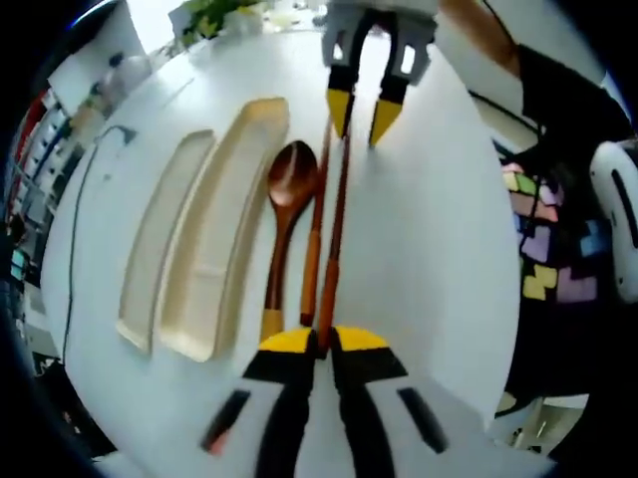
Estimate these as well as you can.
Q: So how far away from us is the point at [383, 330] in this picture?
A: 119mm.
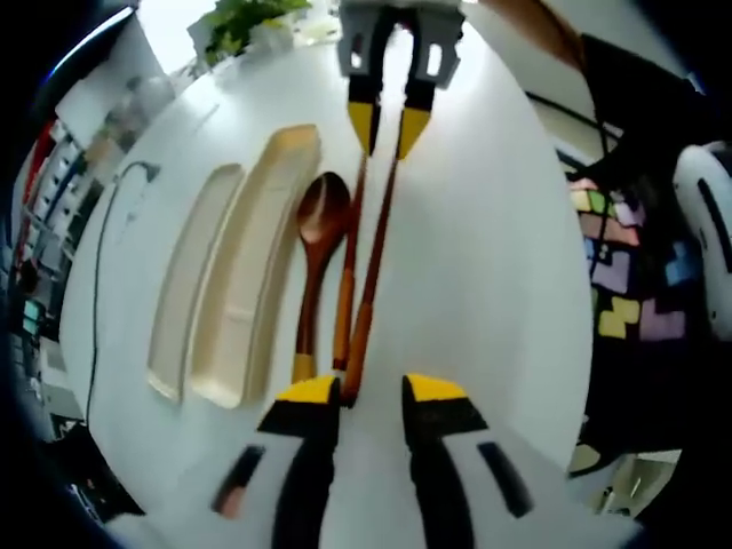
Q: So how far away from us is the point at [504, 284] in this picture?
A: 140mm.
